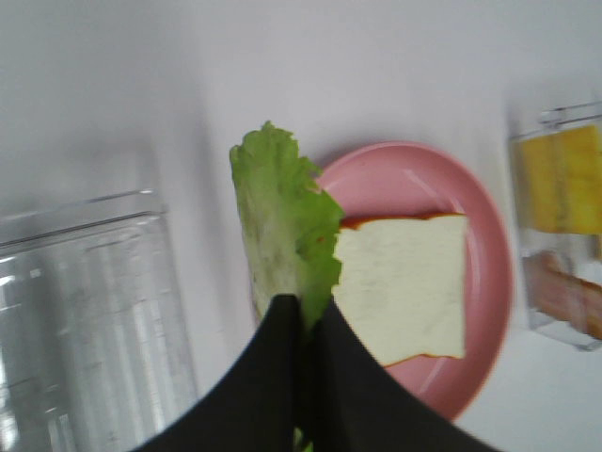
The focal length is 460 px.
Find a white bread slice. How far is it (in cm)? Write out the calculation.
Pixel: (398, 294)
Edge pixels: (400, 218), (400, 360)
Size in the image = 360 - 218 = 142 px
Real size ≈ 9.9 cm
Depth = focal length * real size / size in the image = 460 * 9.9 / 142 = 32.1 cm
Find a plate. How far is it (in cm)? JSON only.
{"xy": [398, 178], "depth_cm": 34.6}
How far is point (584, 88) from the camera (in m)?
0.455
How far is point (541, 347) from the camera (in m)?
0.433
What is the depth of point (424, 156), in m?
0.336
